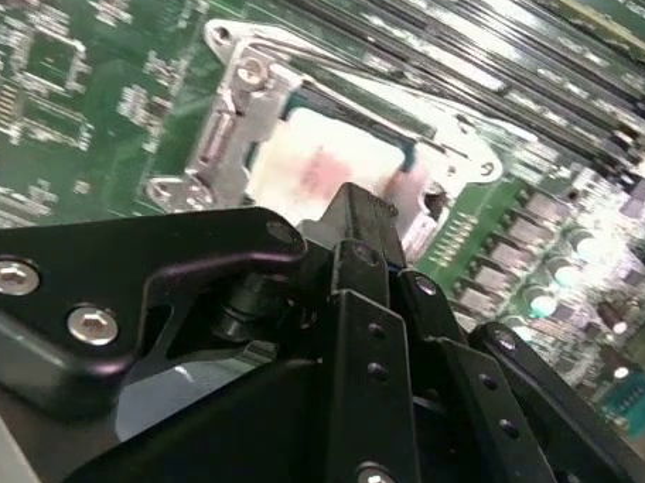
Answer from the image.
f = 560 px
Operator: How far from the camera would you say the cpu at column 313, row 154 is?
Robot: 178 mm
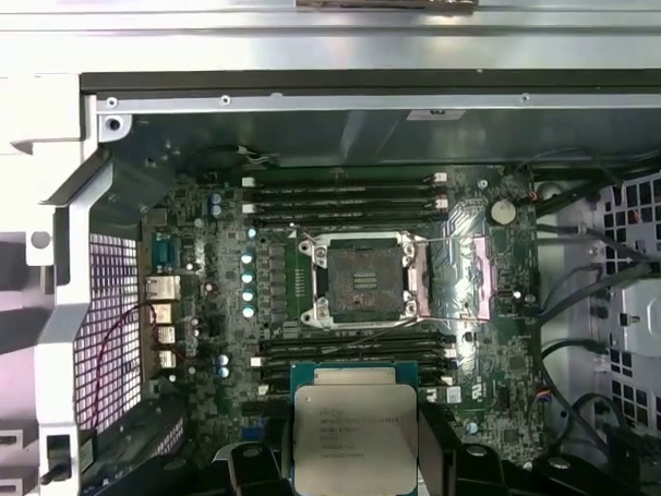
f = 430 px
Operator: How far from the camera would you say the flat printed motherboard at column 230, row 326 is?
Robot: 337 mm
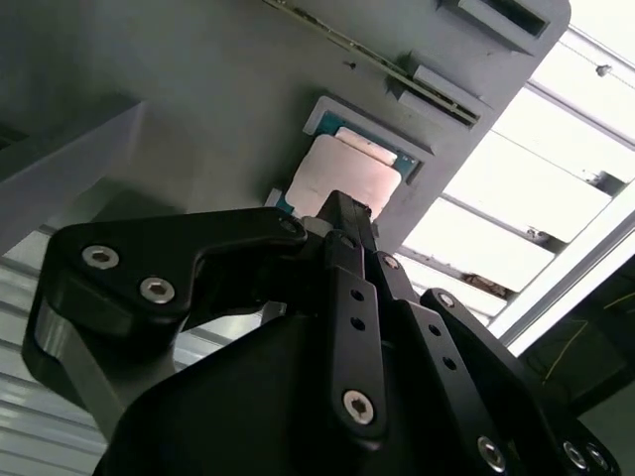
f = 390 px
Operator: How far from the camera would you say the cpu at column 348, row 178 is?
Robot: 176 mm
